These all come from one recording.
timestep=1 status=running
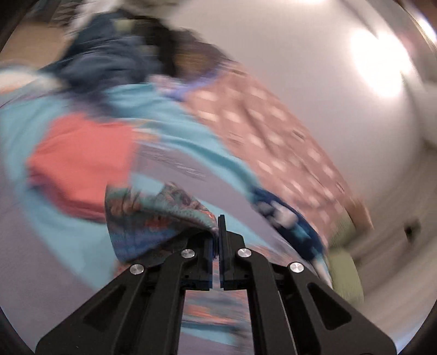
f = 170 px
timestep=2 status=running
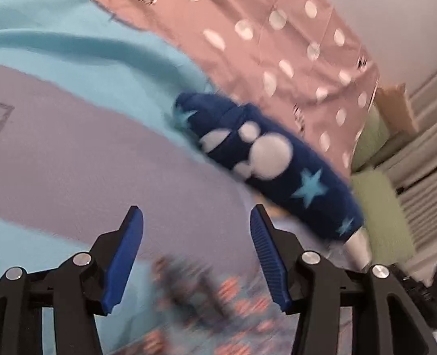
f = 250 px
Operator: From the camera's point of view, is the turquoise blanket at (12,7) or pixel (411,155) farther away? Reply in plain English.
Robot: Pixel (411,155) lies farther out.
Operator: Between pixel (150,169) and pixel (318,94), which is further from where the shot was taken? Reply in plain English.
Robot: I think pixel (318,94).
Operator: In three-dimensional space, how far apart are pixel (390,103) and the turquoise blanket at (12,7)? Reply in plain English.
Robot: I get 1.539 meters.
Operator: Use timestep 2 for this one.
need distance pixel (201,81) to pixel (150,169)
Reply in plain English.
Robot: About 0.267 meters, straight-line.
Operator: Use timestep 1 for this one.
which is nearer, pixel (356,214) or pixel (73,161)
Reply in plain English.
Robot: Closer: pixel (73,161)
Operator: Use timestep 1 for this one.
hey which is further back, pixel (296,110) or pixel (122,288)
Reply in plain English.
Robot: Pixel (296,110) sits farther back.
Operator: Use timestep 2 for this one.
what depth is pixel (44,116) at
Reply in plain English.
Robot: About 0.174 meters from the camera.
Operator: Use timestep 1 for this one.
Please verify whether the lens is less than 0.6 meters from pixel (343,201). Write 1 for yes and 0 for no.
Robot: 0
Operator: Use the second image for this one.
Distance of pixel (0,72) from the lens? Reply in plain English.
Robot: Close to 0.166 meters.
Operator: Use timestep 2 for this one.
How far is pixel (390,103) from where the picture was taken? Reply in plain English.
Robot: Estimated at 1.081 meters.
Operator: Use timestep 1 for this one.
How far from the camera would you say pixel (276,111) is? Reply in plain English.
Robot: Depth: 1.025 meters.
